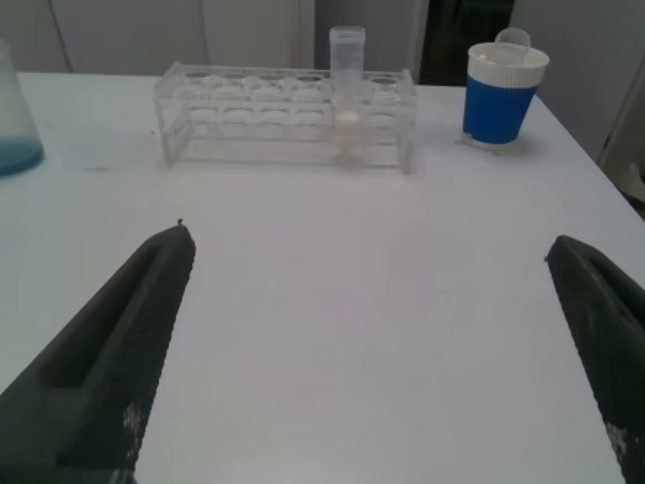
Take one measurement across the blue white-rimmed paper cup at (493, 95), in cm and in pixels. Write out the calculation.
Physical size: about 6.4 cm
Edge pixels: (467, 93), (532, 99)
Apparent size = sqrt((532 - 467)^2 + (99 - 93)^2) = 65 px
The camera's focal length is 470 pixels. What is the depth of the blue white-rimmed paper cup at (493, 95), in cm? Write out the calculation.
Depth = focal length * physical size / apparent size = 470 * 6.4 / 65 = 46.3 cm
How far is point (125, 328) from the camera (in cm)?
8.6
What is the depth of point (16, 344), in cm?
28.6
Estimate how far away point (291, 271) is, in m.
0.344
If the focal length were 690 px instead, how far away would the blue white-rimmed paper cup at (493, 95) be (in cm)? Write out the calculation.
Depth = focal length * physical size / apparent size = 690 * 6.4 / 65 = 67.9 cm
